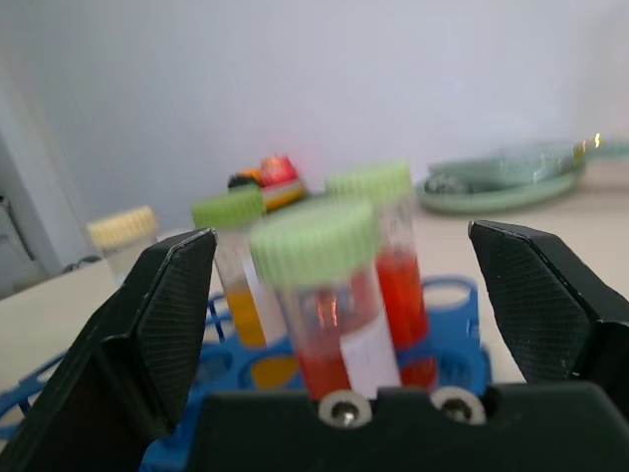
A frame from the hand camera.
Prompt: From the viewpoint of this shot, is the spot at (x=147, y=391) under 0.037 m away?
Response: Nope

Prompt: Of the two, the spot at (x=480, y=215) and the spot at (x=564, y=335), which one is farther back?
Response: The spot at (x=480, y=215)

Prompt: Work out which of the spot at (x=265, y=176) and the spot at (x=163, y=367) is closer to the camera.
Response: The spot at (x=163, y=367)

Prompt: Give the depth of the spot at (x=128, y=251) relative to the camera. (in meters)
Response: About 0.203 m

Prompt: Next, the distance between the spot at (x=480, y=215) and the spot at (x=296, y=188). (in meters)
Response: About 0.385 m

Prompt: Along the viewing direction, how far away is the spot at (x=296, y=188), in meters?
Response: About 0.742 m

